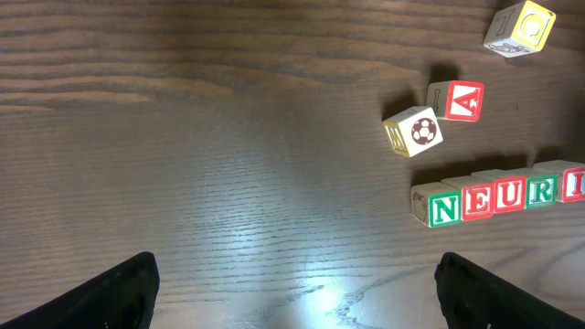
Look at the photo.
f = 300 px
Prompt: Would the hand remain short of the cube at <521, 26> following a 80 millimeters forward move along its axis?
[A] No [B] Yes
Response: [B] Yes

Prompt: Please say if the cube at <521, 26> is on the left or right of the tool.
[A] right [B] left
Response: [A] right

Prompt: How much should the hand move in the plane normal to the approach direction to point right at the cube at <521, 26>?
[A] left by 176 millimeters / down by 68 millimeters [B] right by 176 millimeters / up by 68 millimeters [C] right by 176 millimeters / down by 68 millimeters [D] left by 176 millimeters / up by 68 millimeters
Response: [B] right by 176 millimeters / up by 68 millimeters

